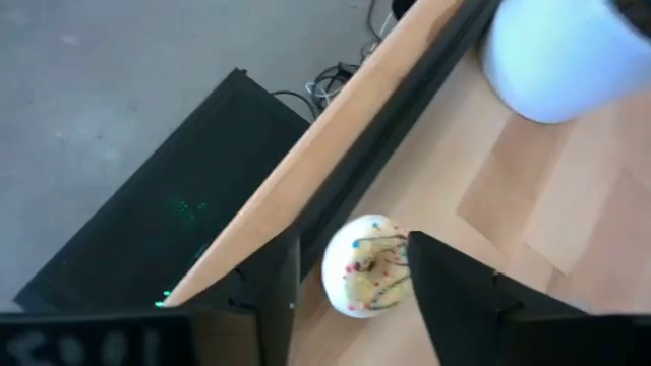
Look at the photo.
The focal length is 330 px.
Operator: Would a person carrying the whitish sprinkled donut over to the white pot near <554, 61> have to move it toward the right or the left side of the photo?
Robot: Right.
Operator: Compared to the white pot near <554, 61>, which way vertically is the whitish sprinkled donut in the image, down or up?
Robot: Down.
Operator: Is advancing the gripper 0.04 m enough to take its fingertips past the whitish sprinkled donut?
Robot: Yep.
